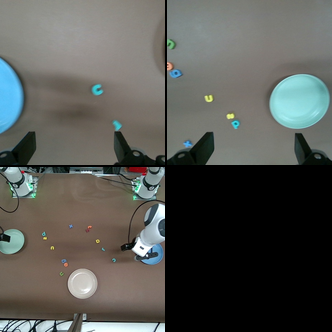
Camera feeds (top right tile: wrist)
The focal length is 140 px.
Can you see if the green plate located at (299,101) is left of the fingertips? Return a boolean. false
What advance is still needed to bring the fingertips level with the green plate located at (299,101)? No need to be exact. about 31 cm
